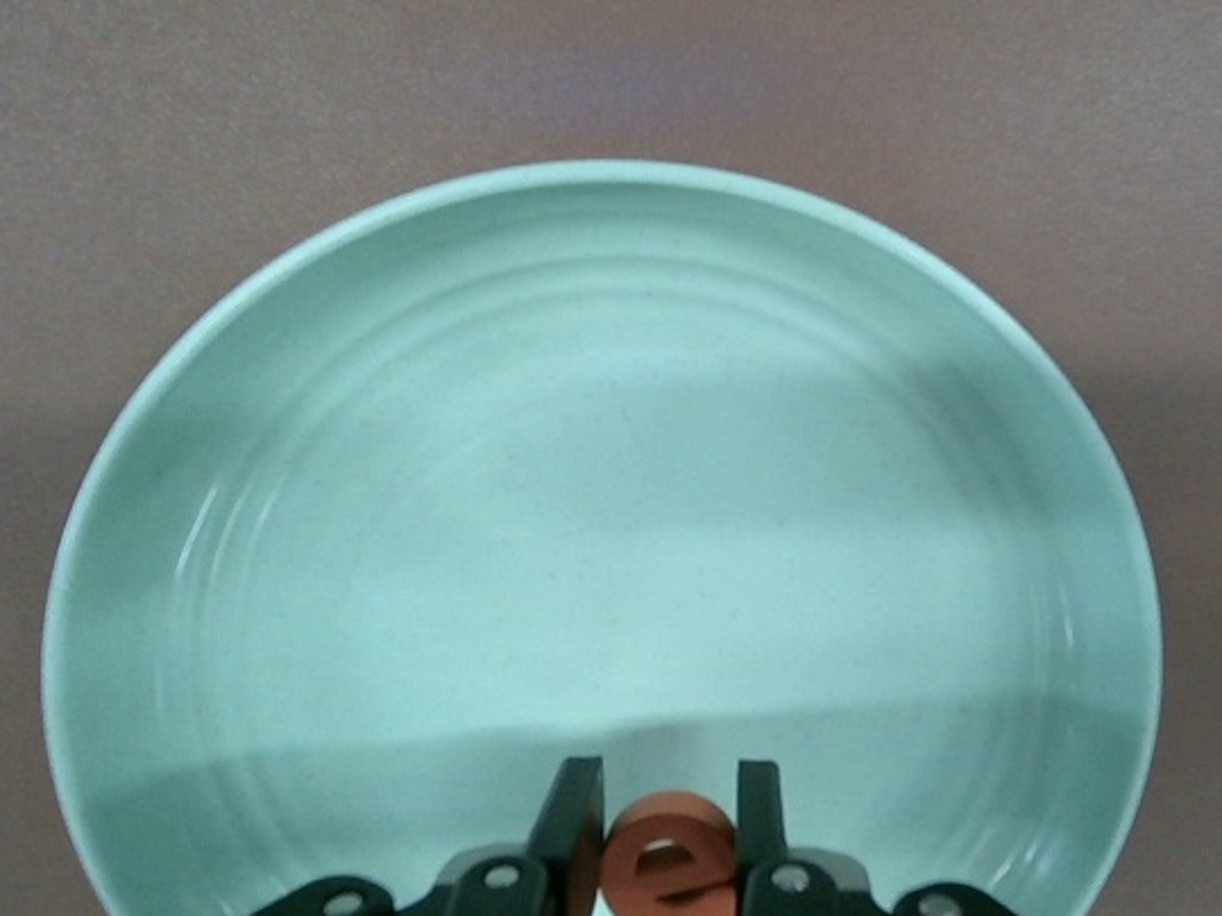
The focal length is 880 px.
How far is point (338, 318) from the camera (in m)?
0.148
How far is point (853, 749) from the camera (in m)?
0.187
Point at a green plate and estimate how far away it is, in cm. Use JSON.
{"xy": [409, 538], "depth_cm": 16.8}
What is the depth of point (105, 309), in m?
0.157
